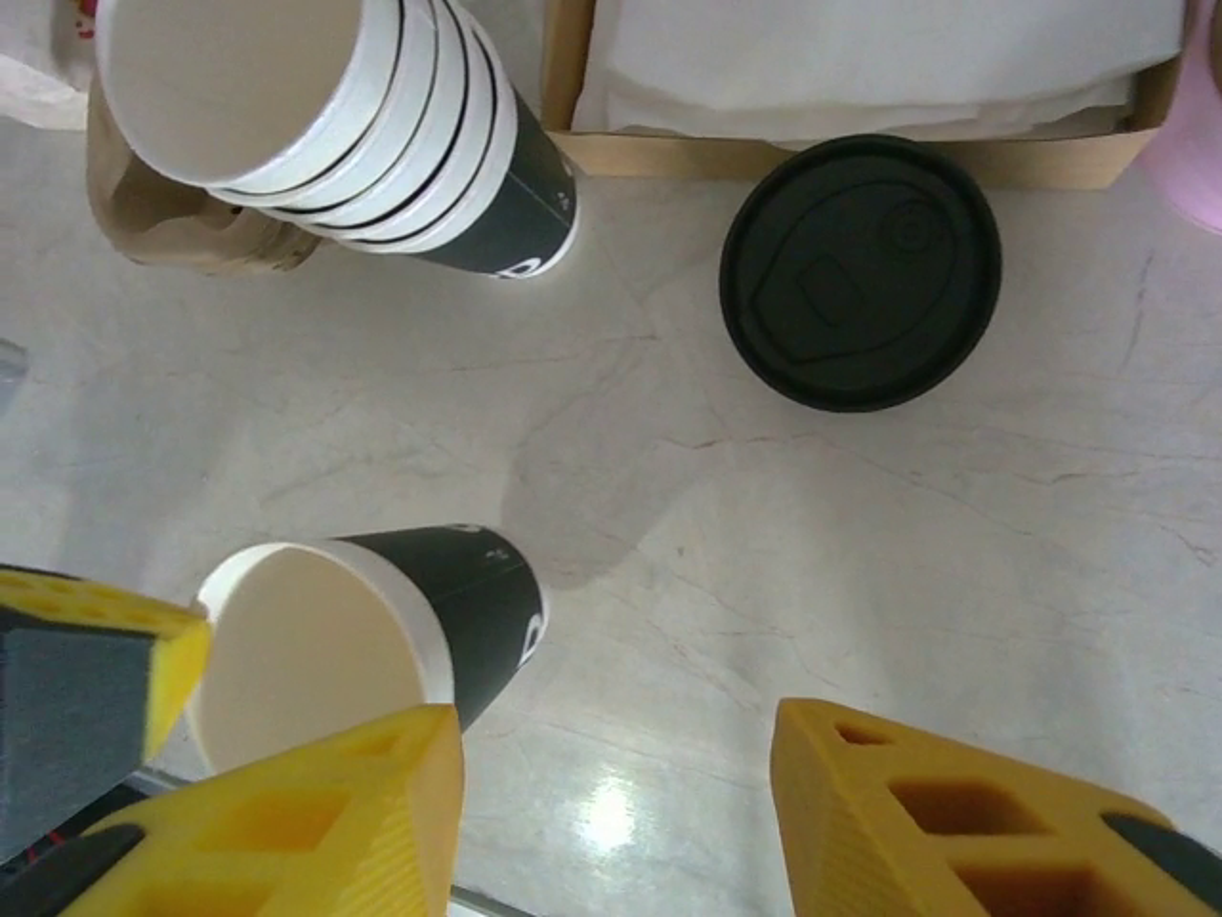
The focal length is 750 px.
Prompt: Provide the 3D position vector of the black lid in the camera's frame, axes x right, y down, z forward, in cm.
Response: 8.0, -6.0, 23.4

